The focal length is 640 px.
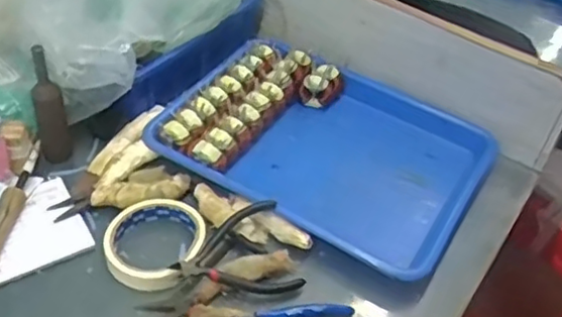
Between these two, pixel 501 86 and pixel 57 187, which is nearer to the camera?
pixel 57 187

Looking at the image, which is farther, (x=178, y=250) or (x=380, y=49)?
(x=380, y=49)

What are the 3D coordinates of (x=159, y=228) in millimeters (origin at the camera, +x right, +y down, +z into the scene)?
(-119, 69, 634)

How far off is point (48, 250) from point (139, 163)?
13.5 centimetres

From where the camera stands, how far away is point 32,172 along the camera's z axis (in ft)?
2.19

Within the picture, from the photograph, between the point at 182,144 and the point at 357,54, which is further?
the point at 357,54

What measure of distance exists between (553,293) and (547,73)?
28.31 inches

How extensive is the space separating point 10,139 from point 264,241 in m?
0.27

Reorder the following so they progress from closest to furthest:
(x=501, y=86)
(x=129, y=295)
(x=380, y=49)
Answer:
(x=129, y=295) → (x=501, y=86) → (x=380, y=49)

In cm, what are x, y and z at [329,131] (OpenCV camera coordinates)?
(5.7, -3.2, 76.4)

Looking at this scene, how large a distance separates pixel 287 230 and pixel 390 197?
5.42 inches

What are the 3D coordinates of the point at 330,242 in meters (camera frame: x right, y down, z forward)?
(0.047, 0.080, 0.613)

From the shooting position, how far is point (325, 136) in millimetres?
759

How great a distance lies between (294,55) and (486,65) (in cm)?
22.8

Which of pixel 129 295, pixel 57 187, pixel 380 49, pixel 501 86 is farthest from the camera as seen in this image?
pixel 380 49

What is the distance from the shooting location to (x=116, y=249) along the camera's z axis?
2.012 ft

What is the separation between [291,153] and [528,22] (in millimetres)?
524

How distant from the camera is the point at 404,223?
0.67 meters

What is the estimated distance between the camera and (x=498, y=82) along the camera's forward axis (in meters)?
0.71

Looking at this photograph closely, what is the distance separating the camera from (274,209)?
24.77 inches

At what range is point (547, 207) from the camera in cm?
108.3

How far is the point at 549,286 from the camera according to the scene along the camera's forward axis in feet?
4.04

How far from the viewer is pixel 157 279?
0.57m
